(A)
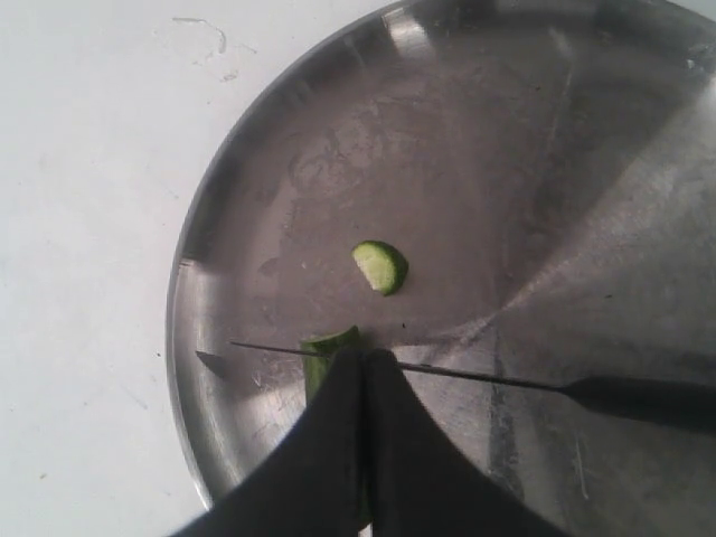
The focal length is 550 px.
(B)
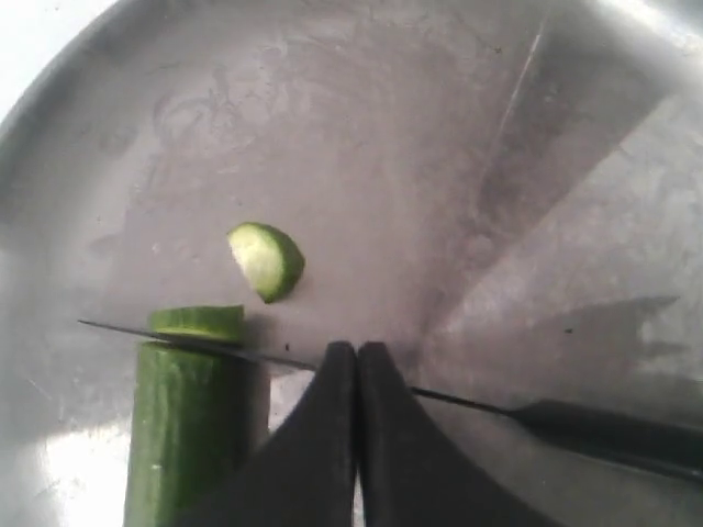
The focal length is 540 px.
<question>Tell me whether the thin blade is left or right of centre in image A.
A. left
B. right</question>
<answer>B.</answer>
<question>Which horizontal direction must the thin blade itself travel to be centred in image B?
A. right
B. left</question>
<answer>A.</answer>
